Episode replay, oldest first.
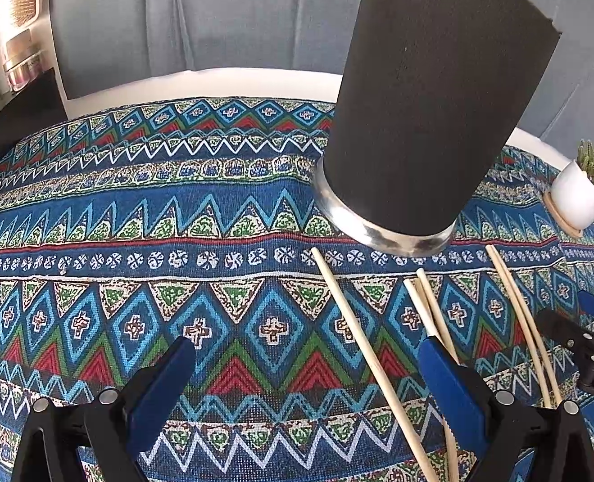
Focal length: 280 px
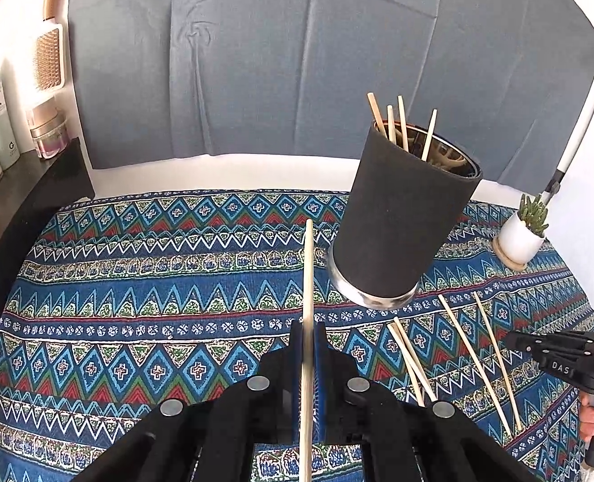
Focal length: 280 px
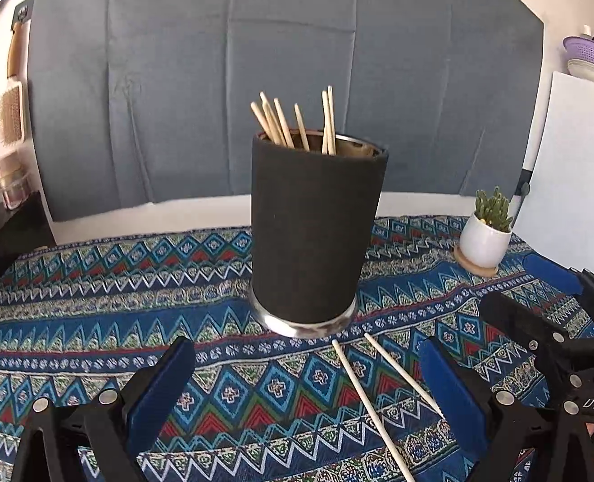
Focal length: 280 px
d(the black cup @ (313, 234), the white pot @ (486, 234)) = 28.3 centimeters
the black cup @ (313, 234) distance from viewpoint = 19.8 centimeters
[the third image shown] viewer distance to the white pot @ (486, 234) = 32.4 centimeters
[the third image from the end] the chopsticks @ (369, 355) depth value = 12.0 centimeters
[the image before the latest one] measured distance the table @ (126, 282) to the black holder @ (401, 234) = 27.7 centimeters
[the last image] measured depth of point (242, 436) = 15.8 centimeters
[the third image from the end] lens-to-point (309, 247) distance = 16.1 centimeters
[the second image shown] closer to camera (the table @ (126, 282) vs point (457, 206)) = point (457, 206)
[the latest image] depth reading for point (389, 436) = 16.1 centimeters
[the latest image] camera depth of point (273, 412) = 17.8 centimeters
